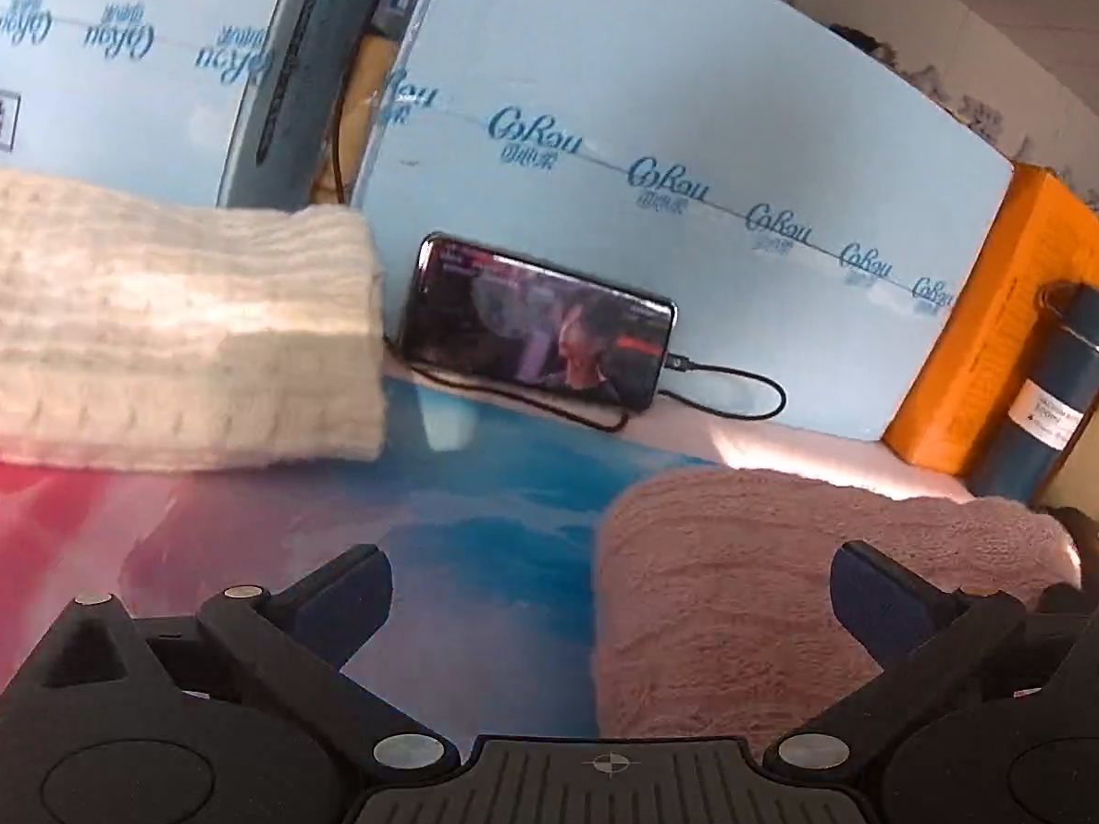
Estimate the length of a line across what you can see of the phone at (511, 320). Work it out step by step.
Physical size ≈ 16.4 cm
Endpoints: (409, 293), (663, 362)
Apparent size = √((663 - 409)² + (362 - 293)²) = 263 px
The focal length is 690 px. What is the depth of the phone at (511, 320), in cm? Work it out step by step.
Distance from the camera = focal length · physical size / apparent size = 690 · 16.4 / 263 = 43.0 cm
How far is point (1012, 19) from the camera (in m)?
3.58
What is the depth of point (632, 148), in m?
0.40
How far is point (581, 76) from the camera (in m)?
0.37
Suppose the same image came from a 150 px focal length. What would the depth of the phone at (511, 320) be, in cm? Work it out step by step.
Distance from the camera = focal length · physical size / apparent size = 150 · 16.4 / 263 = 9.4 cm
